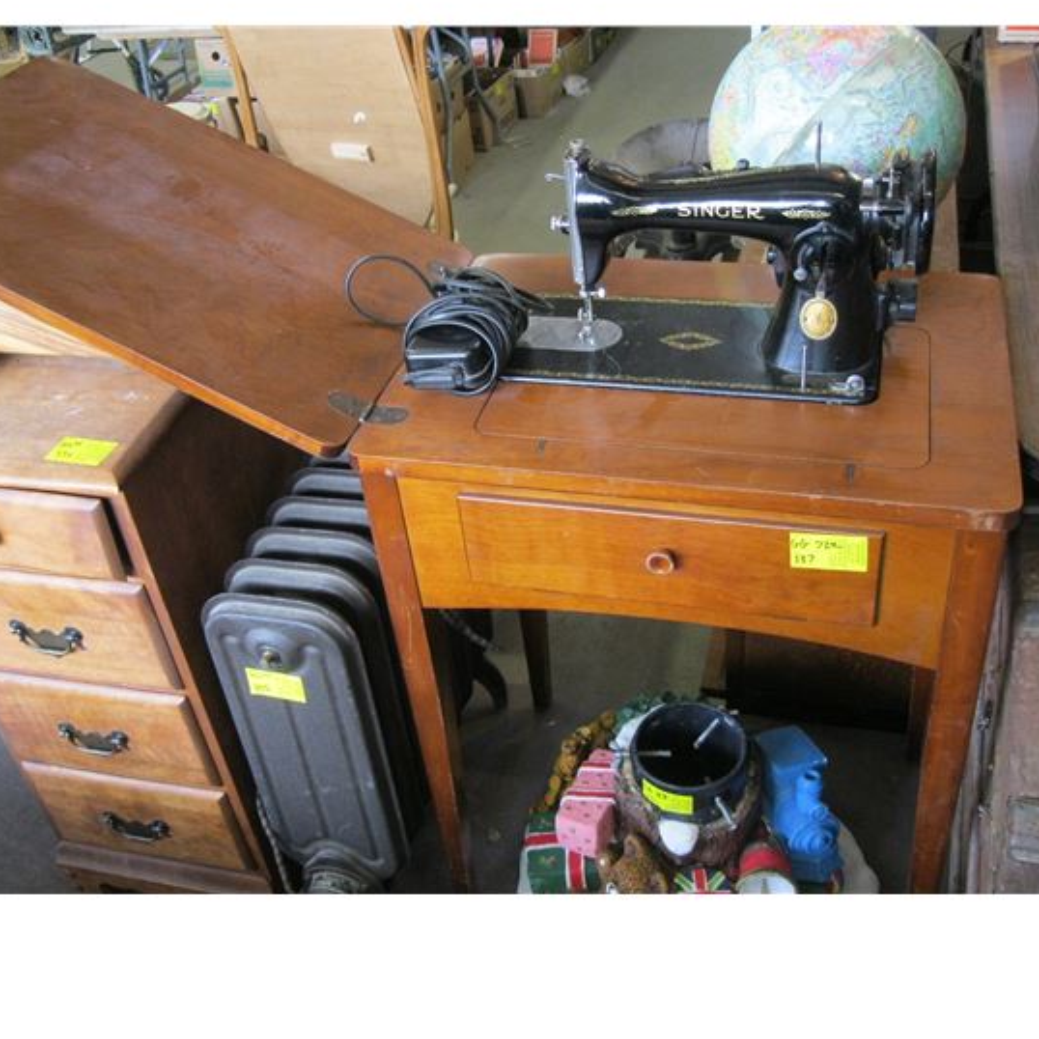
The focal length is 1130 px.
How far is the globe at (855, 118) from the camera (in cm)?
145.7
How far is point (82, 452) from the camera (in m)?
1.26
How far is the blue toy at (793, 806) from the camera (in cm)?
155.6
